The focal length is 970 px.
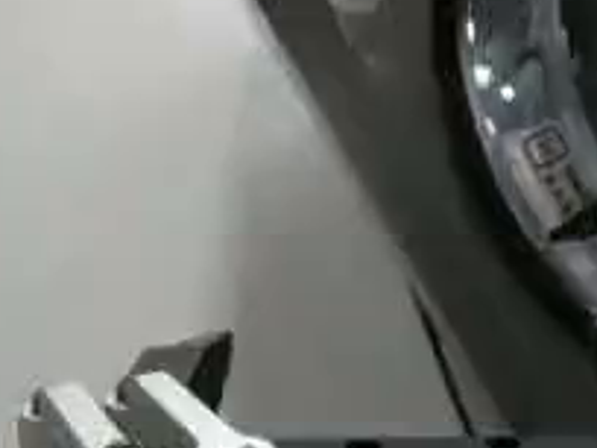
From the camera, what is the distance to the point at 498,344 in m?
0.653

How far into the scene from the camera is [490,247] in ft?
2.133

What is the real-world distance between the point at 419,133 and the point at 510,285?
11.9 centimetres

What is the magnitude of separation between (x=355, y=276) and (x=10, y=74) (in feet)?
1.981

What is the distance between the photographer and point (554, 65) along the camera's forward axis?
604mm

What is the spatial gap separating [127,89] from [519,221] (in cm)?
93.8

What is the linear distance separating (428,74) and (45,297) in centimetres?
97.2

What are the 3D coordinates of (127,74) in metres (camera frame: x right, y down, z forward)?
(-0.253, -0.225, 1.451)

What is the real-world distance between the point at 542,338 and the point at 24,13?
1.086 m

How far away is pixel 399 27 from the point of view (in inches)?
25.73

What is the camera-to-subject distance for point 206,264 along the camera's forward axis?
144.3 centimetres

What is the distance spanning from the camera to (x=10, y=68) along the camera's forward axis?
4.855 feet

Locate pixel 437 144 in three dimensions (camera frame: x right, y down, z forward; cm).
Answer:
(9.6, -5.5, 65.5)

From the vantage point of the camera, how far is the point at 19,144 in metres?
1.480

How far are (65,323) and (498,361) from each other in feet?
3.133

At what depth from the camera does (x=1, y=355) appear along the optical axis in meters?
1.499

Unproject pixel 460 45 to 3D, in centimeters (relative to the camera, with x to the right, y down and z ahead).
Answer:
(10.8, -11.8, 62.5)

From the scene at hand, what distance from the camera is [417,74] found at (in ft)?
2.146
